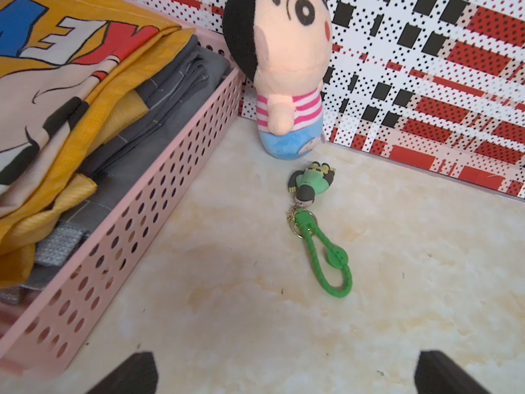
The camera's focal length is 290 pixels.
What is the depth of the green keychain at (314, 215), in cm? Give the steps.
True size ~ 12.9 cm
Edges: (307, 168), (326, 290)
Size in the image = sqrt((326 - 307)**2 + (290 - 168)**2) = 123 px
Depth = focal length * true size / size in the image = 290 * 12.9 / 123 = 30.4 cm
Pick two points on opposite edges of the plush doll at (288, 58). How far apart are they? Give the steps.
True size ~ 8.6 cm
Edges: (246, 74), (331, 44)
Size in the image = sqrt((331 - 246)**2 + (74 - 44)**2) = 90 px
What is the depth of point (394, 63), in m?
0.358
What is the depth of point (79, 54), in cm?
24.4
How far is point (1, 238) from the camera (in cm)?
14.5
